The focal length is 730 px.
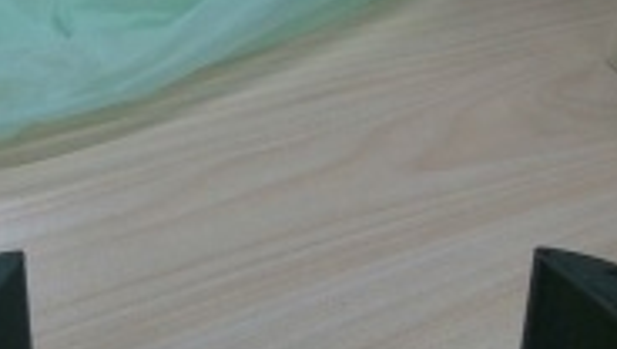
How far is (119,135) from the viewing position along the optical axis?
0.241 metres

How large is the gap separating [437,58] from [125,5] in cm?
13.1

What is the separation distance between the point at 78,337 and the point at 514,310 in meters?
0.115

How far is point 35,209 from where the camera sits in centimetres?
20.5

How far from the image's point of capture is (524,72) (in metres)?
0.317

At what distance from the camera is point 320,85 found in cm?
28.7

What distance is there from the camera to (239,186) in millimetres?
228

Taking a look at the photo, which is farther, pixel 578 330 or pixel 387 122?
pixel 387 122

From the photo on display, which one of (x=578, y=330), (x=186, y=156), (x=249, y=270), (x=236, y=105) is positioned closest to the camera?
(x=578, y=330)

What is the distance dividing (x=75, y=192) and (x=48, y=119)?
37 millimetres

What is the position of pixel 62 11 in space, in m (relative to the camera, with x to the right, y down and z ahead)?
(-0.095, -0.063, 0.277)

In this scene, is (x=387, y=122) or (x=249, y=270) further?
(x=387, y=122)

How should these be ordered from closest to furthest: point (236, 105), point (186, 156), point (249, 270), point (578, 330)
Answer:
point (578, 330) → point (249, 270) → point (186, 156) → point (236, 105)

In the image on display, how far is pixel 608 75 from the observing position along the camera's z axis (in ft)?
1.067

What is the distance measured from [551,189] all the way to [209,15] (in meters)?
0.137

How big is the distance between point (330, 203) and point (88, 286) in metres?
0.080

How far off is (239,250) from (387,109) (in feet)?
0.329

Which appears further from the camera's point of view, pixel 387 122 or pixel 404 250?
pixel 387 122

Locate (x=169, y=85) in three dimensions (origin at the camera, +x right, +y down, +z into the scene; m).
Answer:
(-0.053, -0.033, 0.272)

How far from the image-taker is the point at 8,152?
0.226 metres

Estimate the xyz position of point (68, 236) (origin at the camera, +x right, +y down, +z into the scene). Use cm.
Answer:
(-6.8, 1.7, 19.8)

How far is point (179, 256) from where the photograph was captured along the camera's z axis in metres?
0.199

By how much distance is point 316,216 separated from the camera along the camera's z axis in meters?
0.222
